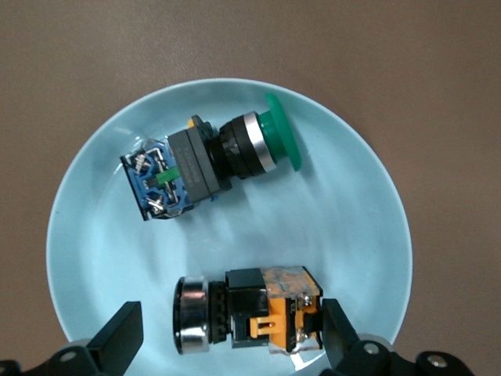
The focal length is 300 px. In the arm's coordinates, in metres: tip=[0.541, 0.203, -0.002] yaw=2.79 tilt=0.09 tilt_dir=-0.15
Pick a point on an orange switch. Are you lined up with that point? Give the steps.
Orange switch: at (248, 312)
Spot straight below the gripper: (233, 306)
Error right in the image ≈ 0.011 m
Error up in the image ≈ 0.013 m
Image right, in the arm's axes = (cos(yaw), sin(yaw)) = (cos(2.79), sin(2.79)) = (-0.939, 0.344)
Image up, in the arm's axes = (-sin(yaw), cos(yaw)) = (-0.344, -0.939)
Move = error right × image right + error up × image up = 0.011 × (-0.939, 0.344) + 0.013 × (-0.344, -0.939) = (-0.015, -0.008) m
Goal = tip + move = (0.541, 0.203) + (-0.015, -0.008) = (0.526, 0.195) m
Length of the move = √((-0.015)² + (-0.008)²) = 0.017 m
Lined up (within 0.02 m)? 0.017 < 0.02, so yes
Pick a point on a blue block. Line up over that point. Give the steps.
Blue block: at (220, 160)
Spot straight below the gripper: (233, 306)
Error right in the image ≈ -0.001 m
Error up in the image ≈ 0.079 m
Image right, in the arm's axes = (cos(yaw), sin(yaw)) = (cos(2.79), sin(2.79)) = (-0.939, 0.344)
Image up, in the arm's axes = (-sin(yaw), cos(yaw)) = (-0.344, -0.939)
Move = error right × image right + error up × image up = -0.001 × (-0.939, 0.344) + 0.079 × (-0.344, -0.939) = (-0.026, -0.075) m
Goal = tip + move = (0.541, 0.203) + (-0.026, -0.075) = (0.515, 0.128) m
Length of the move = √((-0.026)² + (-0.075)²) = 0.079 m
Lined up to begin with (within 0.02 m)? 0.079 ≥ 0.02, so no
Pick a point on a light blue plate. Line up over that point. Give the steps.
Light blue plate: at (94, 259)
Spot straight below the gripper: (233, 306)
Error right in the image ≈ -0.081 m
Error up in the image ≈ 0.024 m
Image right, in the arm's axes = (cos(yaw), sin(yaw)) = (cos(2.79), sin(2.79)) = (-0.939, 0.344)
Image up, in the arm's axes = (-sin(yaw), cos(yaw)) = (-0.344, -0.939)
Move = error right × image right + error up × image up = -0.081 × (-0.939, 0.344) + 0.024 × (-0.344, -0.939) = (0.068, -0.050) m
Goal = tip + move = (0.541, 0.203) + (0.068, -0.050) = (0.609, 0.153) m
Length of the move = √(0.068² + (-0.050)²) = 0.084 m
Lined up to begin with (within 0.02 m)? 0.084 ≥ 0.02, so no
